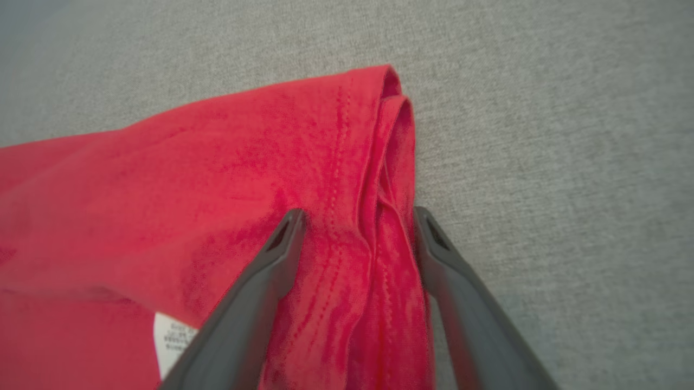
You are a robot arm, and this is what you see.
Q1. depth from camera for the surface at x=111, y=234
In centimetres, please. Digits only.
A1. 12.0

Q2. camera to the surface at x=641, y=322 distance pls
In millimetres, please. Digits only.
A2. 76

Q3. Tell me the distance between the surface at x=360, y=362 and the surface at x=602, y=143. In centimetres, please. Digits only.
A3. 11.4

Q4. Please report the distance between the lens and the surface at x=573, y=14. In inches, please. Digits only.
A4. 4.3

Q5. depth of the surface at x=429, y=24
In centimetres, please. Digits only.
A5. 12.2

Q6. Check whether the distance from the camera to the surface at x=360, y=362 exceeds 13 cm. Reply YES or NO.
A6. NO.

